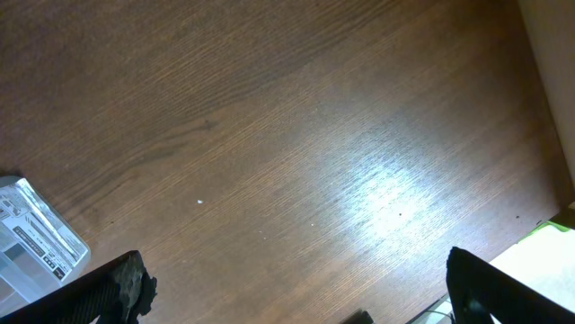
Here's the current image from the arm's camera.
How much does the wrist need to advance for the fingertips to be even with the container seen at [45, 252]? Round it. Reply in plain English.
The approach depth from the fingertips to the container seen at [45, 252] is about 12 centimetres.
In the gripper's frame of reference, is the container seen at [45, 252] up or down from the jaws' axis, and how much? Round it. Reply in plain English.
The up/down move of the end effector in its own frame that lines it up with the container seen at [45, 252] is 10 centimetres down.
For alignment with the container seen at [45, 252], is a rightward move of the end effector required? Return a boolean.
false
